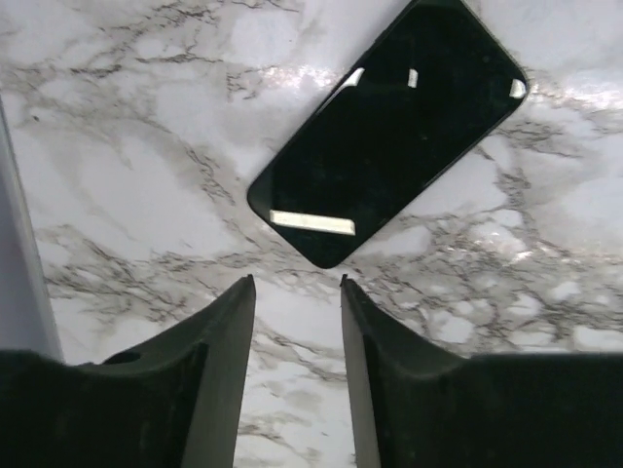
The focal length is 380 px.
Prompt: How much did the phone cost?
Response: Can't tell from the photo

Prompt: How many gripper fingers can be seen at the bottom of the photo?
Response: Two fingers

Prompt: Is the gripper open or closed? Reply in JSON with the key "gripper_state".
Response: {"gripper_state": "open"}

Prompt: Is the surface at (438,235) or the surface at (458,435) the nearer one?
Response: The surface at (458,435)

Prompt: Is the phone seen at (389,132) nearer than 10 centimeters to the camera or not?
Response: No

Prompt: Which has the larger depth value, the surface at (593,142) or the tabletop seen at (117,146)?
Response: The tabletop seen at (117,146)

